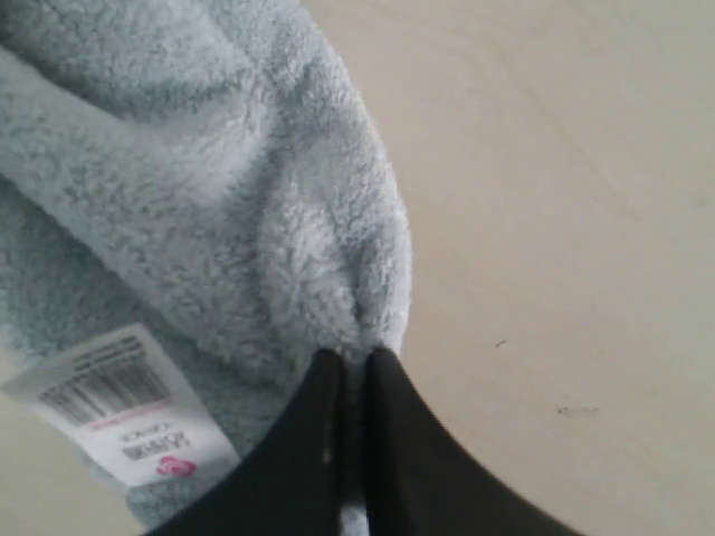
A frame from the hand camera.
Question: In this image, is point (x=349, y=310) over 20 cm away from the camera?
Answer: No.

Question: How much distance separates the camera from the white tag at pixel (x=123, y=408)?
Answer: 12.9 cm.

Question: what is distance between the white tag at pixel (x=123, y=408) and point (x=48, y=178)
Answer: 5.5 cm.

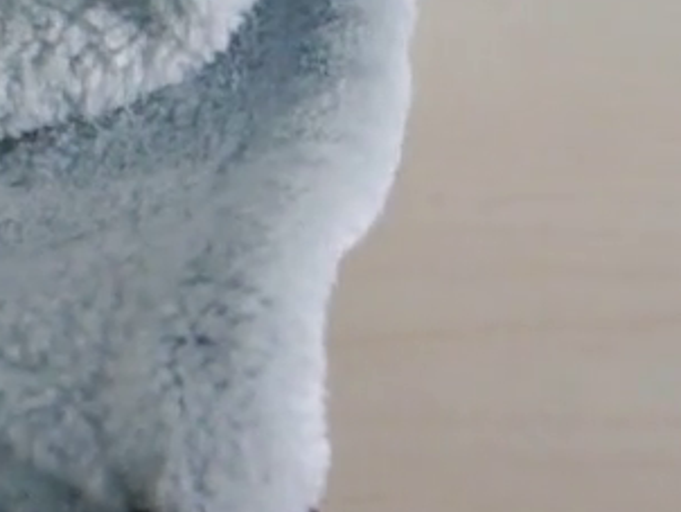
Question: In this image, is point (x=434, y=458) over 24 cm away from the camera?
Answer: No.

Question: How much distance separates the camera from point (x=643, y=429)?
Answer: 17.3 cm.

Question: what is distance between point (x=140, y=57) and point (x=434, y=458)
Answer: 7.8 cm.

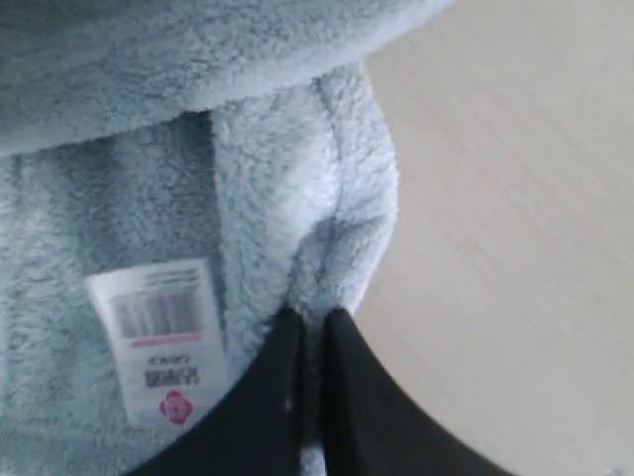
Question: In this image, is point (x=582, y=289) over 20 cm away from the camera?
Answer: No.

Question: How much distance separates the camera from the cloth at pixel (x=336, y=198)?
Answer: 11.9 cm.

Question: what is distance between the small white rectangular label at pixel (x=163, y=337) and the cloth at pixel (x=336, y=198)
Answer: 5.7 cm.

